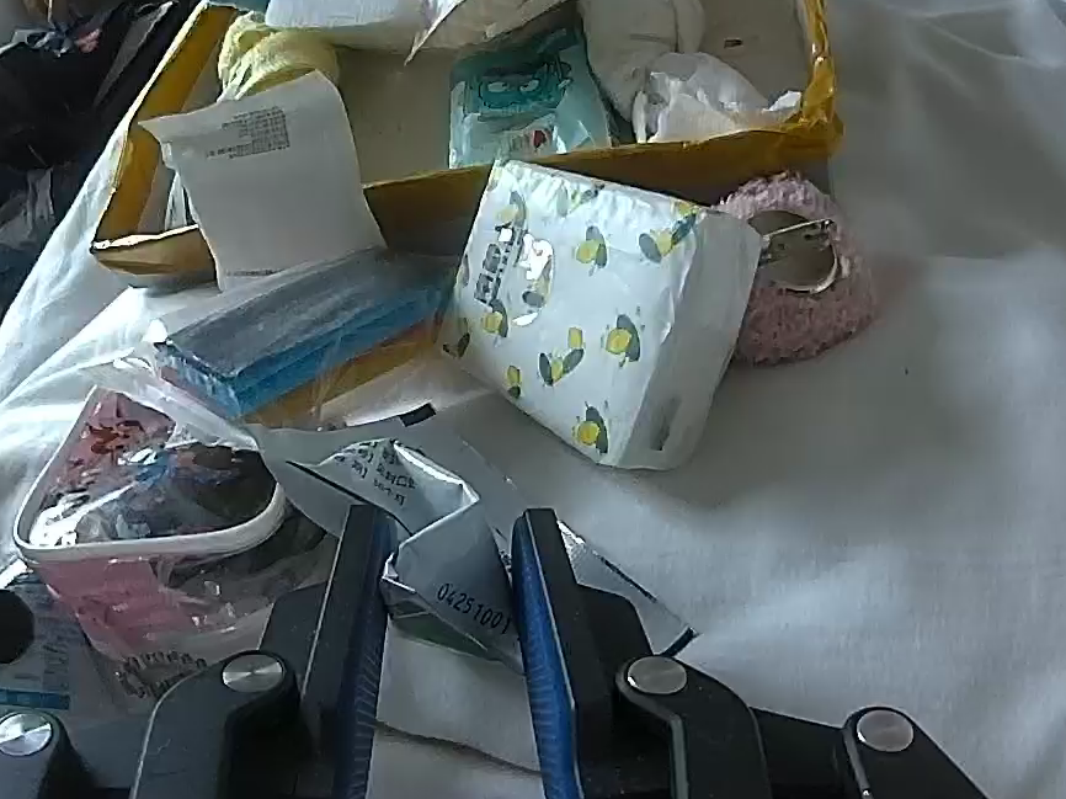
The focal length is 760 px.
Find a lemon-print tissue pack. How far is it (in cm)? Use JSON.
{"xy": [600, 299], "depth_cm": 16.1}
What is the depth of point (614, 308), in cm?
15.7
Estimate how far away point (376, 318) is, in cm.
20.5
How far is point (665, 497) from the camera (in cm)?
15.9
